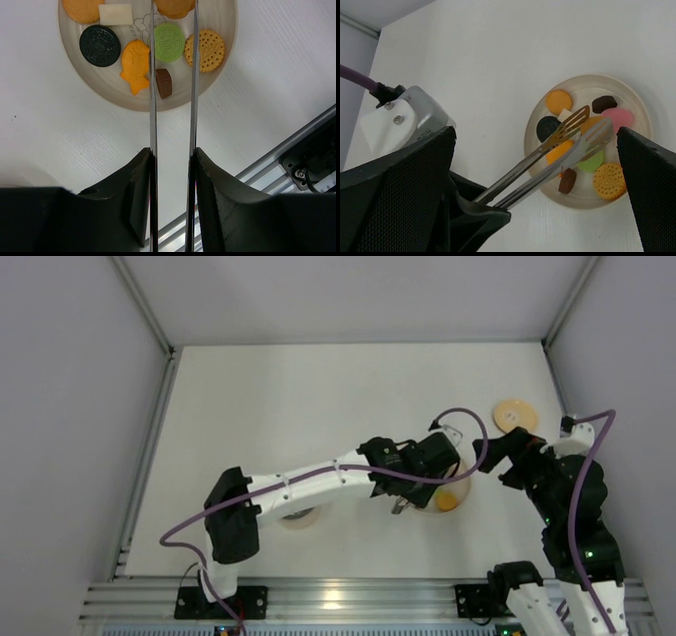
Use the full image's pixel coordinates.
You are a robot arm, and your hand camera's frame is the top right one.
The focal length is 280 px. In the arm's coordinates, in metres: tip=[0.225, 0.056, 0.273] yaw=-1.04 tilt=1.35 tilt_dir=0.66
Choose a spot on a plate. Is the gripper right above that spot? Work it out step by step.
Plate: pixel (637, 113)
Going straight down, the gripper lands at: (640, 181)
Error right in the picture ≈ 0.012 m
Error up in the picture ≈ 0.088 m
Picture right, in the arm's axes = (cos(yaw), sin(yaw)) = (cos(-1.04), sin(-1.04)) = (0.506, -0.862)
Picture up, in the arm's axes = (-sin(yaw), cos(yaw)) = (0.862, 0.506)
Move = error right * picture right + error up * picture up = 0.012 * (0.506, -0.862) + 0.088 * (0.862, 0.506) = (0.082, 0.034) m
Target = tip + move = (0.225, 0.056) + (0.082, 0.034) = (0.307, 0.090) m
Length of the move = sqrt(0.082^2 + 0.034^2) = 0.089 m
Lined up (within 0.02 m)? 0.089 >= 0.02, so no
